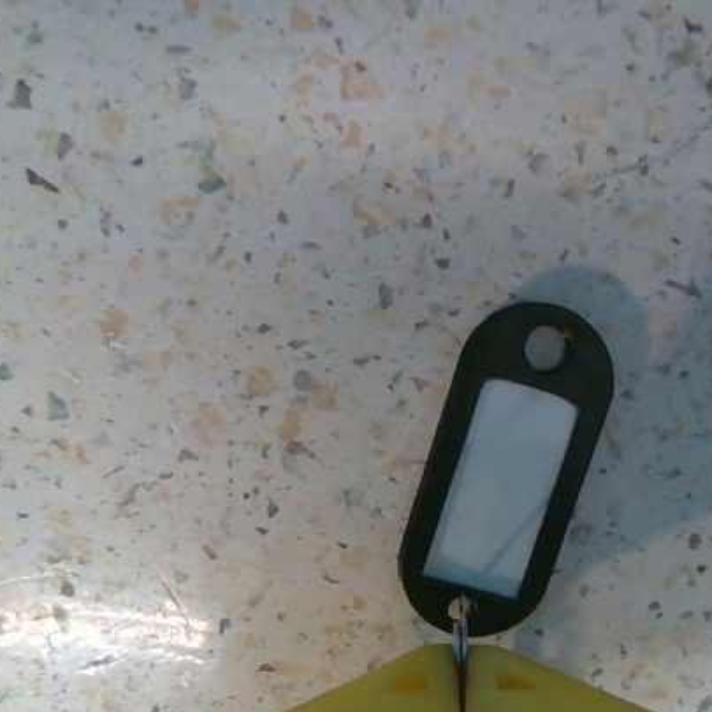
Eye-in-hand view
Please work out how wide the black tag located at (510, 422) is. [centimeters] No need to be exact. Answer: 2 centimeters
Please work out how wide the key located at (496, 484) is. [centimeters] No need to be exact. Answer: 2 centimeters
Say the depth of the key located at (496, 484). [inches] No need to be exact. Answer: 4 inches
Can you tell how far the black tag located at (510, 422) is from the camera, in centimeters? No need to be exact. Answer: 10 centimeters
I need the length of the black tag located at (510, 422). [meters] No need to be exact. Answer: 0.04 meters
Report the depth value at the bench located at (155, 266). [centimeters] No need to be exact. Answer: 9 centimeters
